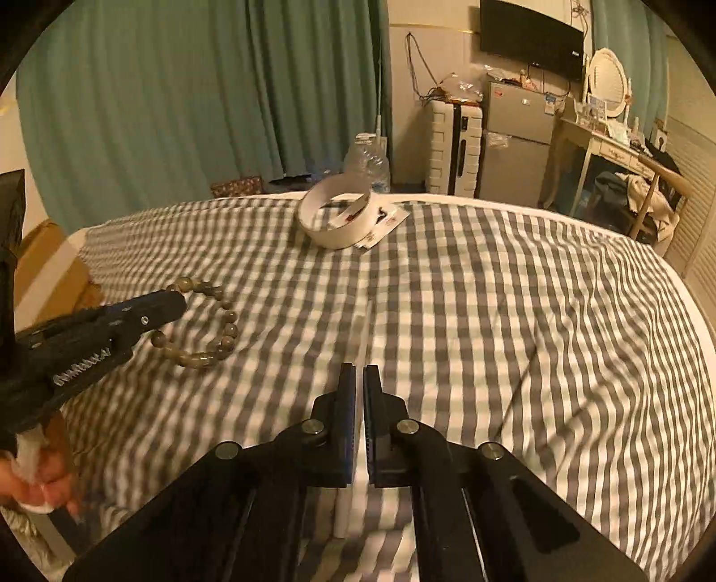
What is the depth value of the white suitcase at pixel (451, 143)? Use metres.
1.218

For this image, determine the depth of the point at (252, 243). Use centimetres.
30.2

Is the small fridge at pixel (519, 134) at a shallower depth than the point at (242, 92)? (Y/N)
Y

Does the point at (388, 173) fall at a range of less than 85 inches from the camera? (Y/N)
Y

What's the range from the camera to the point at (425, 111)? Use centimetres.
134.0

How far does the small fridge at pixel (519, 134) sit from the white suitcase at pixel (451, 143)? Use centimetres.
39.6

